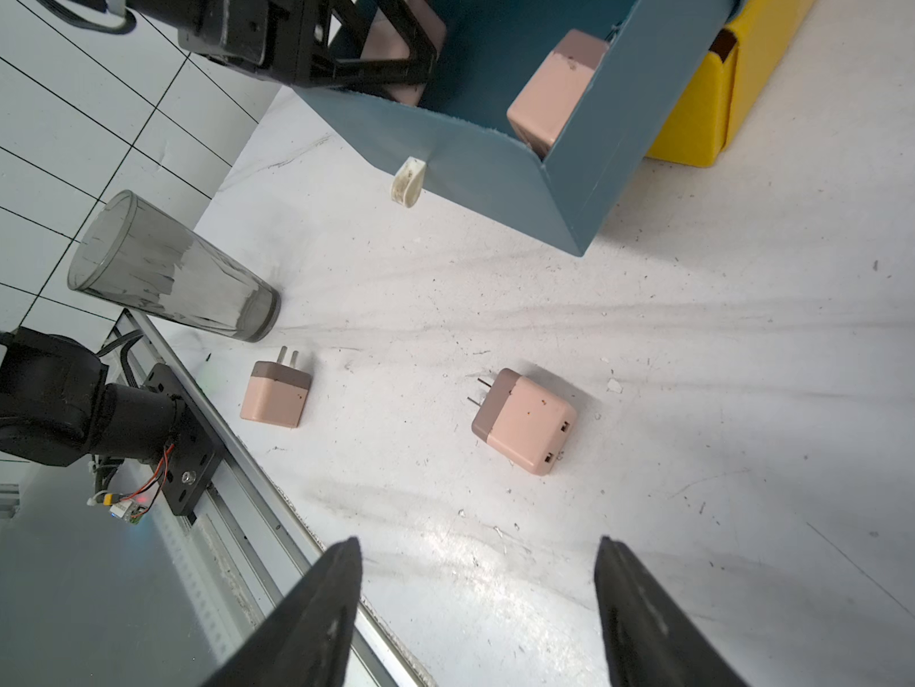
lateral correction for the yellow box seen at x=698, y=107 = right
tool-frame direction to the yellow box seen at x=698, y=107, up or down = up
